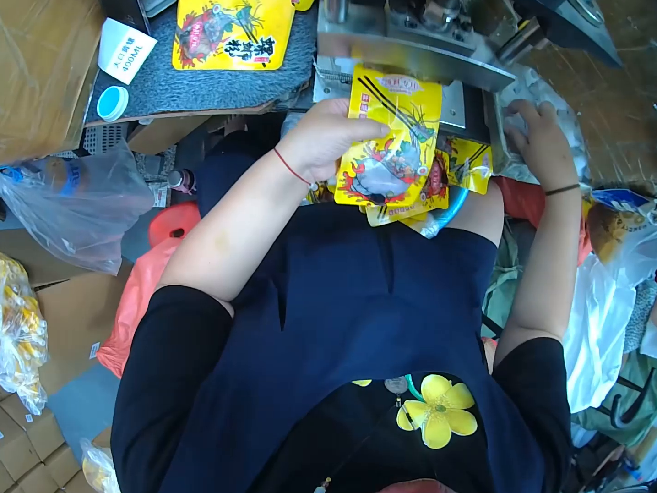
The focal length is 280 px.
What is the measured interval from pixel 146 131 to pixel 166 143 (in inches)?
5.90

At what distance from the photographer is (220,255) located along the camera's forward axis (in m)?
0.306

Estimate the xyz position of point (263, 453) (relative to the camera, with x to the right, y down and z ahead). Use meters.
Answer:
(-0.040, 0.147, 0.157)

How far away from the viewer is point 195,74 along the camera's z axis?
1.084ft

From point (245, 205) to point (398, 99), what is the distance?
0.712 ft

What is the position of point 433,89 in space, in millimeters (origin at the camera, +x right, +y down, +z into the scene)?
(136, -191, 296)

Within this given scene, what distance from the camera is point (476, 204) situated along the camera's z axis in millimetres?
535

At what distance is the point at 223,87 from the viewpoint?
335 millimetres

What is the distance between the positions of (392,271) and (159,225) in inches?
32.30

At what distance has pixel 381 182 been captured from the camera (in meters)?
0.334

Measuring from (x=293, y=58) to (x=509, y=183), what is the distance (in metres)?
0.811

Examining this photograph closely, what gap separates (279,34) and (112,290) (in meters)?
1.147

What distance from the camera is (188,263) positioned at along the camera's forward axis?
30.2 cm

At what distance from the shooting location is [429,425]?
0.202m

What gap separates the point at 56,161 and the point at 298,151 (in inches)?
24.48

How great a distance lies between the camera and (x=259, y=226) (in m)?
0.307

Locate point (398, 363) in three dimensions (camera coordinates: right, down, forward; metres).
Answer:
(0.071, 0.115, 0.257)

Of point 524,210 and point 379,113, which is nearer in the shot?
point 379,113

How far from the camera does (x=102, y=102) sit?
30.9 cm
